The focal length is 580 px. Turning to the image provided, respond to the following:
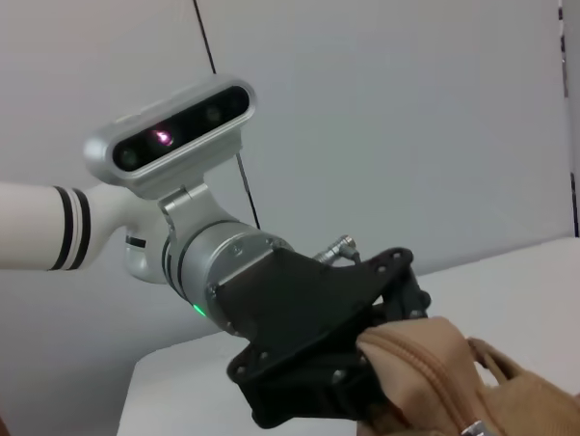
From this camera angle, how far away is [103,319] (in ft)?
2.477

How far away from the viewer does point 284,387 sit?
0.698ft

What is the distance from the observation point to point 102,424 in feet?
2.634

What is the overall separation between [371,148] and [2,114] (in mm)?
426

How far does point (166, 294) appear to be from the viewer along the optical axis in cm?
75.2

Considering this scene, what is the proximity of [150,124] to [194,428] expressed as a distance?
15.78 inches

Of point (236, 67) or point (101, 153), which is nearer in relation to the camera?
point (101, 153)

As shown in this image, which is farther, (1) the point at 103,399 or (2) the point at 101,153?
(1) the point at 103,399

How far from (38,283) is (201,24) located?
1.218 feet

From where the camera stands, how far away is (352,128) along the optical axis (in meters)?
0.708

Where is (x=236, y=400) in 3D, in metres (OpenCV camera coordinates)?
(-0.055, 0.190, 0.607)

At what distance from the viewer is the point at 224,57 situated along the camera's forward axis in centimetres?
67.0

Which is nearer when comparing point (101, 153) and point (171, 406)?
point (101, 153)

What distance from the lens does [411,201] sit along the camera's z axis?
2.437 ft

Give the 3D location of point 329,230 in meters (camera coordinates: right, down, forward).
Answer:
(0.050, 0.016, 0.747)

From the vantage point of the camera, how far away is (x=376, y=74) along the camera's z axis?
69.0 cm

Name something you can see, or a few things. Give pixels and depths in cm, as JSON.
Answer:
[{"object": "tan fabric", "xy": [439, 377], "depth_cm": 18.1}]

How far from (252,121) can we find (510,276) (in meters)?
0.361
